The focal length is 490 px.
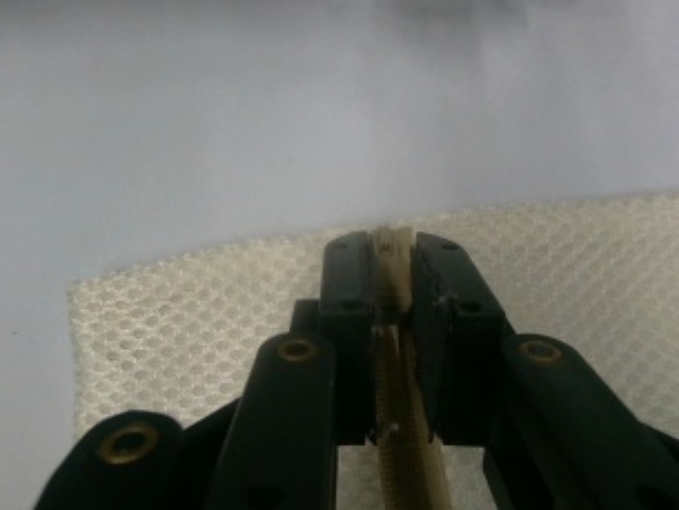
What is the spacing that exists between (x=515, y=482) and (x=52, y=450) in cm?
11.4

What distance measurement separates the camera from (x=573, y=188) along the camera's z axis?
0.14m

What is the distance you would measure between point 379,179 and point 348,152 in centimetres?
1.2

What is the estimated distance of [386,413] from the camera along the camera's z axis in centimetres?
9.2

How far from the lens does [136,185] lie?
140mm

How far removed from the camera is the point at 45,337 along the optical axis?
0.423ft

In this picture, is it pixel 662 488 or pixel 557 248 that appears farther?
pixel 557 248

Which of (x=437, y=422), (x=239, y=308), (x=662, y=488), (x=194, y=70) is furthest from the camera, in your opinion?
(x=194, y=70)

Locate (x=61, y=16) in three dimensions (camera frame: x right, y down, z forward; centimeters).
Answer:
(-9.0, -7.7, 15.5)

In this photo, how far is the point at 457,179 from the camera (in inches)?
5.50

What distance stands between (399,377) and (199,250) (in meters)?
0.07

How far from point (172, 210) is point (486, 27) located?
113 millimetres

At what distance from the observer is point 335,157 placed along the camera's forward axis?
142mm

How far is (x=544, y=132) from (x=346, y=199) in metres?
0.06

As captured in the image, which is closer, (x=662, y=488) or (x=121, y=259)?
(x=662, y=488)

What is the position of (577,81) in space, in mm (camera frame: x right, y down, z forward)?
(73, -54, 148)

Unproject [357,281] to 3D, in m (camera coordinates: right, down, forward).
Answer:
(0.003, 0.005, 0.082)

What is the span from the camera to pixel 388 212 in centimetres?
13.7

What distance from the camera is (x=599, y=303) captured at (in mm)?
127

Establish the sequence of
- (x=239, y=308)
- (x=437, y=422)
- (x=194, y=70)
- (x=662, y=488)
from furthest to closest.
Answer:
1. (x=194, y=70)
2. (x=239, y=308)
3. (x=437, y=422)
4. (x=662, y=488)

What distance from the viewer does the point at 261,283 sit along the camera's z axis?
0.13 m

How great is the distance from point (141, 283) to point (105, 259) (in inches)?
0.59
